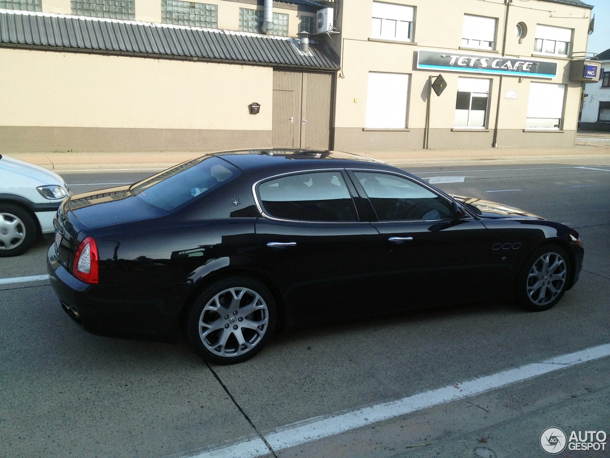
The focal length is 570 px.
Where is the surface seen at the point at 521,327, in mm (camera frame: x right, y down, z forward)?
(1967, 894, 5152)

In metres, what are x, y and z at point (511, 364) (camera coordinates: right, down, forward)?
(1.60, 1.05, 4.40)

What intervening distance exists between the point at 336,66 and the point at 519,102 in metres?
10.5

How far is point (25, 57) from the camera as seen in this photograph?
1745 cm

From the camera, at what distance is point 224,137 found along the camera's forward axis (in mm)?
21094

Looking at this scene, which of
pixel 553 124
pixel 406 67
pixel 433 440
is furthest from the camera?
pixel 553 124

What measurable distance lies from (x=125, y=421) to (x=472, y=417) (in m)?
2.18

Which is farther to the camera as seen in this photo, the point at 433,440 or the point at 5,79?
the point at 5,79

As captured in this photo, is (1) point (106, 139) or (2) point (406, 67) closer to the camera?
(1) point (106, 139)

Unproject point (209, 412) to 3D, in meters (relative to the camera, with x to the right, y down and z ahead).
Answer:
(-0.61, 1.17, 3.61)

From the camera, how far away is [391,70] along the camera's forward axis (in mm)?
23922

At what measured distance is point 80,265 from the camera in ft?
12.8

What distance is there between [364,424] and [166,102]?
708 inches

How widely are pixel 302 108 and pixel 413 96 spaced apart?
17.4 feet

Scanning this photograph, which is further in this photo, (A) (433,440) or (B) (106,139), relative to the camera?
(B) (106,139)

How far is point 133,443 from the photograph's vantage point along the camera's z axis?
326 cm

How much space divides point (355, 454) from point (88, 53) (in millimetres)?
18086

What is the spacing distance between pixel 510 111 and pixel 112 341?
26.5m

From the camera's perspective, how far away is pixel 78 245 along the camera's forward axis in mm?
3932

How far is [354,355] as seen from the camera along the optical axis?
4.49m

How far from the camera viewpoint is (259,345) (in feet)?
14.1

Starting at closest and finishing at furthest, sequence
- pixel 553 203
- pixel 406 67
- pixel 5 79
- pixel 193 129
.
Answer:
pixel 553 203 → pixel 5 79 → pixel 193 129 → pixel 406 67

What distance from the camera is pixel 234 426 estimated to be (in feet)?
11.4
